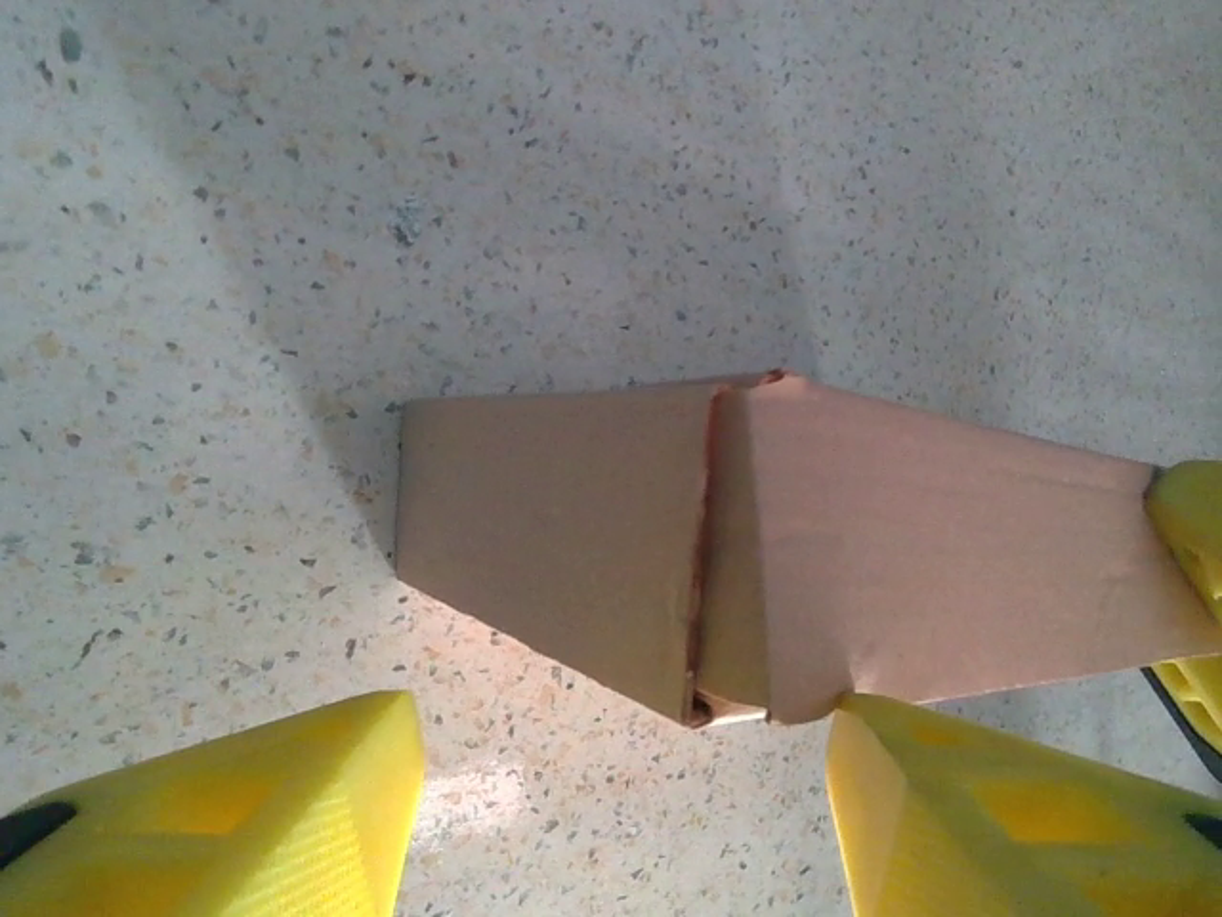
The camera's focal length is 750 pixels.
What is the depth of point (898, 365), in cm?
27.4
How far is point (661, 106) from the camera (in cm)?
20.4
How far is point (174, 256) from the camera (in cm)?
14.0
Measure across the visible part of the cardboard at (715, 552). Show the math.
Real size: about 15.5 cm
Edges: (402, 577), (1146, 519)
Size in pixels = sqrt((1146 - 402)^2 + (577 - 519)^2) = 746 px
